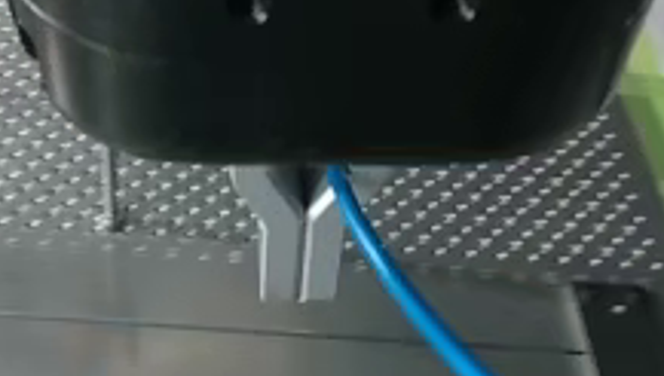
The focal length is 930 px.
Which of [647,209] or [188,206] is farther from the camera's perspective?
[647,209]

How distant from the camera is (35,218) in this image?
57.3 centimetres

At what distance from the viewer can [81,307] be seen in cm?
53.2

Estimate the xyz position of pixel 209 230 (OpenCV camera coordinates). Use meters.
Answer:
(-0.078, 0.027, 0.588)

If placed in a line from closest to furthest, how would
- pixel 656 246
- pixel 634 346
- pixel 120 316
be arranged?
pixel 120 316, pixel 634 346, pixel 656 246

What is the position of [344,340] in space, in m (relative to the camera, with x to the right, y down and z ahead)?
(0.007, 0.090, 0.547)

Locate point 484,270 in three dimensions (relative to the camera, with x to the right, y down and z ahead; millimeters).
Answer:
(96, 52, 602)

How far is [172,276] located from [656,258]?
314 millimetres

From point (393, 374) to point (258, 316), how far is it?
3.34 inches

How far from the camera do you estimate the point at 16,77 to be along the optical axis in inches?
25.93

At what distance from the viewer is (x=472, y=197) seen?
2.121 feet

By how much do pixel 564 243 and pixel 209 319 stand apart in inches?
9.55

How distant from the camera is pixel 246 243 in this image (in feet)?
1.928

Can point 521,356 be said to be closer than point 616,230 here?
Yes

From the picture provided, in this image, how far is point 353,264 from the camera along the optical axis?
1.931ft

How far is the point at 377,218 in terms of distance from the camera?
0.620 m

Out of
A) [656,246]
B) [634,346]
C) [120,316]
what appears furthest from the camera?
[656,246]

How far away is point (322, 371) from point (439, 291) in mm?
98

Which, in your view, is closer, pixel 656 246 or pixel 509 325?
pixel 509 325

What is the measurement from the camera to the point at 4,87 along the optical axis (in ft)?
2.133

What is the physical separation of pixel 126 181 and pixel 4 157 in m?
0.085

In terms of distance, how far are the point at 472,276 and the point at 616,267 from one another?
0.097 meters

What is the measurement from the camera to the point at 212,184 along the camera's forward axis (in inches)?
24.27
